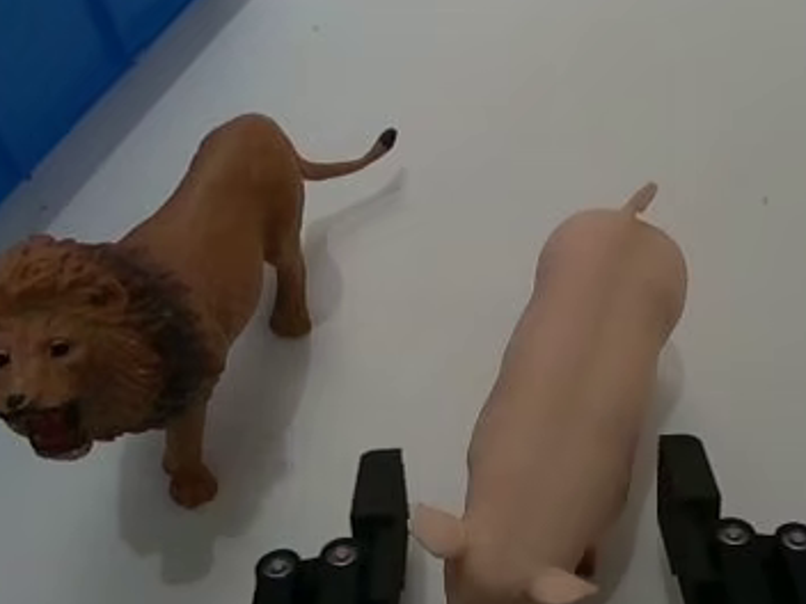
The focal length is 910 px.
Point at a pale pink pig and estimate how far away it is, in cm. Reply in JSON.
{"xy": [564, 417], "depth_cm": 16.2}
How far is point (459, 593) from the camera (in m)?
0.15
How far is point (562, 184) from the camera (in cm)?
23.6
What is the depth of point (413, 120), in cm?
24.9
